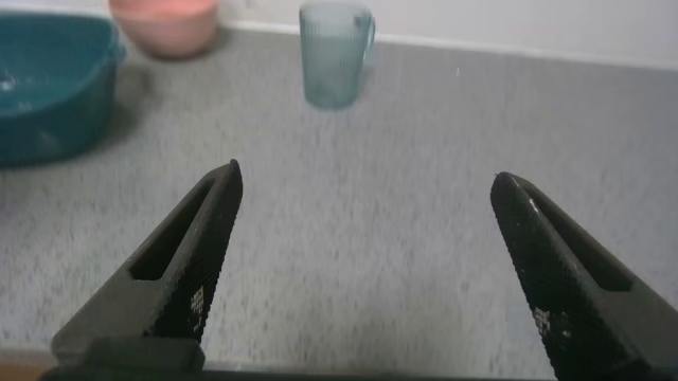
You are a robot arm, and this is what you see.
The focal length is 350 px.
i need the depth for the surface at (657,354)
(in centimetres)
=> Somewhere near 6.1 cm.
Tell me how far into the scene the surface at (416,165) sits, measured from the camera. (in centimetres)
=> The camera is 38.8 cm from the surface at (416,165).
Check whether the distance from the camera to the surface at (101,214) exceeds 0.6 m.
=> No.
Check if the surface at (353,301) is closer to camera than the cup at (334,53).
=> Yes.
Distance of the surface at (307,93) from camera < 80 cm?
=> Yes.
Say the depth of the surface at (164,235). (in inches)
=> 3.4 in from the camera.
